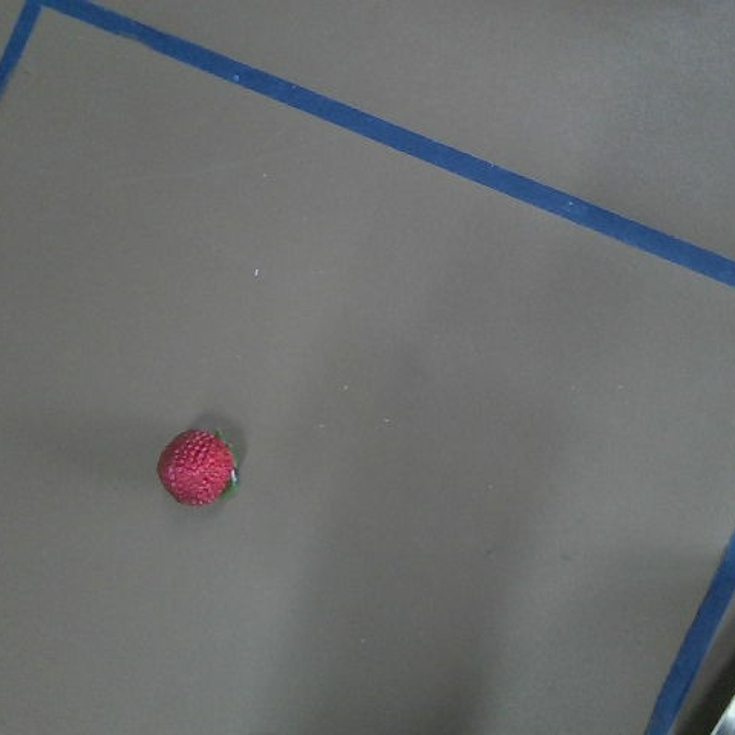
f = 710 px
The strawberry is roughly 0.031 metres across.
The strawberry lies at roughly 0.297 metres from the camera.
